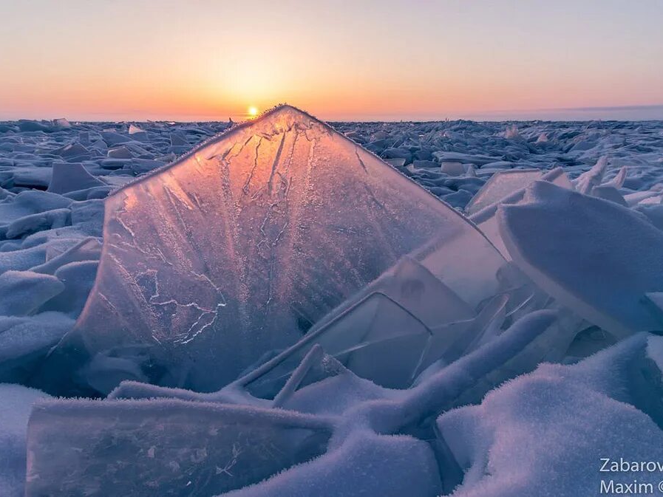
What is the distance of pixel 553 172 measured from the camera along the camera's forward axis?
56.9 inches

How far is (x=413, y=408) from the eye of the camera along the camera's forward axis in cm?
77

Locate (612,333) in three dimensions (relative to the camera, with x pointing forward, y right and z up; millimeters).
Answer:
(930, 491, -149)

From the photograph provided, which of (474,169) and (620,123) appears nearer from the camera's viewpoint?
(474,169)

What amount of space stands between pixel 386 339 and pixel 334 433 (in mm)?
277

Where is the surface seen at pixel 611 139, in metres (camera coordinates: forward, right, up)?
(7.76, 4.09, 1.60)

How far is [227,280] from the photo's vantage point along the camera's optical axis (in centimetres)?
98

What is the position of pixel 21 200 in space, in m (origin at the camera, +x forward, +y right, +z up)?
(2.76, -1.66, 0.26)

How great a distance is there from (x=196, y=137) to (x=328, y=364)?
8572 millimetres

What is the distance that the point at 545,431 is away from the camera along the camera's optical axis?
65cm

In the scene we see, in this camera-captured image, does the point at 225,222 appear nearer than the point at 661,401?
No

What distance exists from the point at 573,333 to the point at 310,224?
51 centimetres

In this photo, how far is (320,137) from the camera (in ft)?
3.45

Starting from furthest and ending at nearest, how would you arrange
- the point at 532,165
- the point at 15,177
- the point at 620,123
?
1. the point at 620,123
2. the point at 532,165
3. the point at 15,177

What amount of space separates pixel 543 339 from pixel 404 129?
39.0 feet

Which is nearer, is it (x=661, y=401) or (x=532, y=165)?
(x=661, y=401)

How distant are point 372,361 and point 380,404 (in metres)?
0.19

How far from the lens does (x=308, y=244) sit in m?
1.01

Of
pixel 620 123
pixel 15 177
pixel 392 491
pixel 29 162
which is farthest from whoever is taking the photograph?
pixel 620 123

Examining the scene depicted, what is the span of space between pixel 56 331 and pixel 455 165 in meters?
3.60

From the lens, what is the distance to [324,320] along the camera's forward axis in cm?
101

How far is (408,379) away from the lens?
0.95 m

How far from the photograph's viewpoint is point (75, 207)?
100 inches
